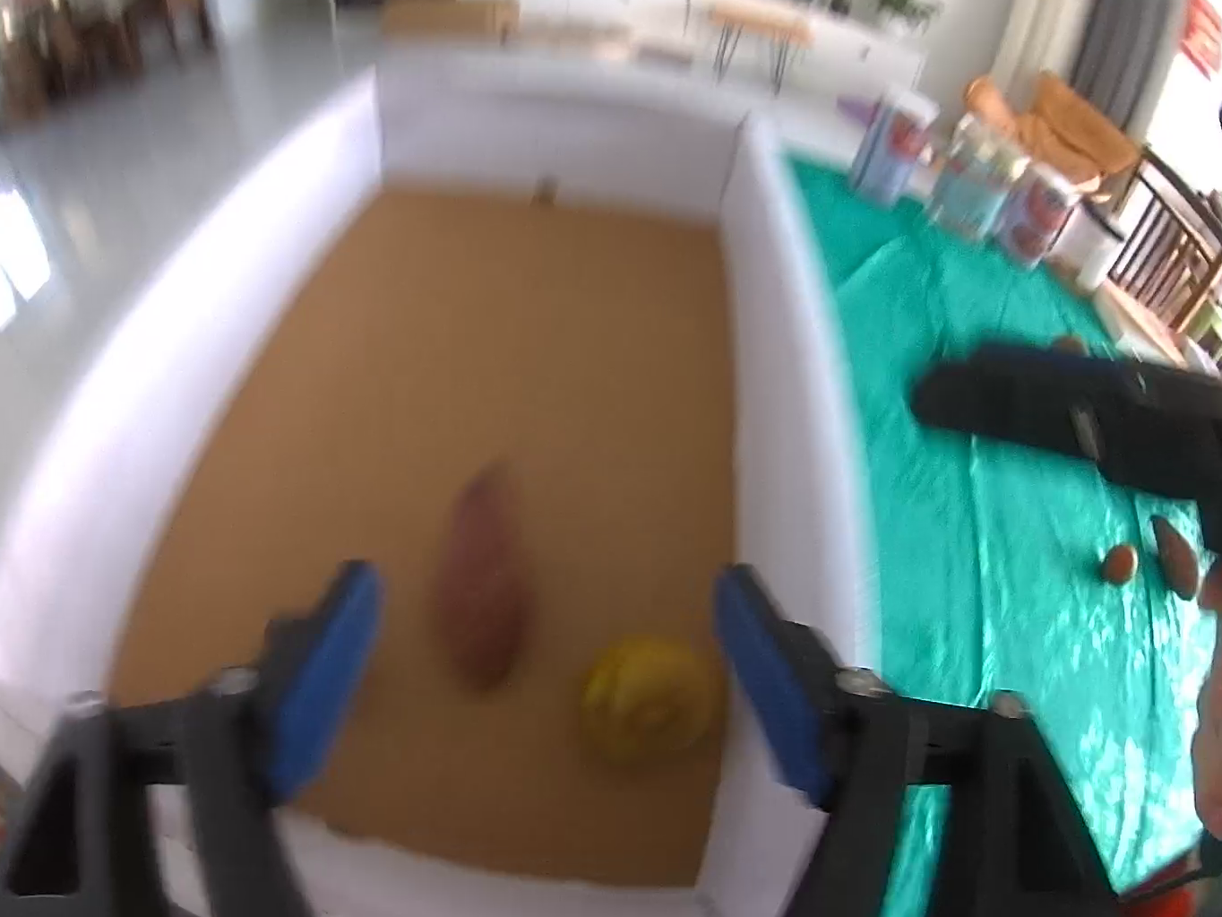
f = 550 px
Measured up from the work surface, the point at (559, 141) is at 54 millimeters.
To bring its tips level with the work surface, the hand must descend 110 millimeters.
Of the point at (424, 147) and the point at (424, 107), the point at (424, 147) is lower.
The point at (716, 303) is 0 millimeters above the work surface.
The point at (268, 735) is 158 millimeters above the work surface.
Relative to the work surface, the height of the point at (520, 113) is 72 millimeters.
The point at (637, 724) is 31 millimeters above the work surface.
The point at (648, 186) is 31 millimeters above the work surface.
